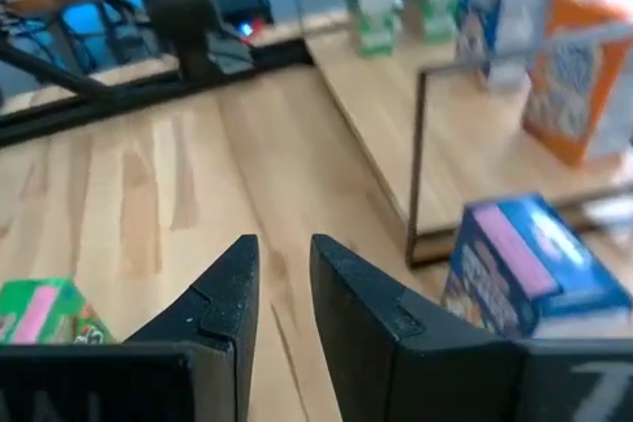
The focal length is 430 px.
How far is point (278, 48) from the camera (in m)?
0.689
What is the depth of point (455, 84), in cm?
46.8
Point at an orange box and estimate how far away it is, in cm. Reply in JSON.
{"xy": [595, 78], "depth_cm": 29.8}
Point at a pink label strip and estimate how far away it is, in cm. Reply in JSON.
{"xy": [534, 278], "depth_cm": 19.1}
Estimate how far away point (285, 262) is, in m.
0.381
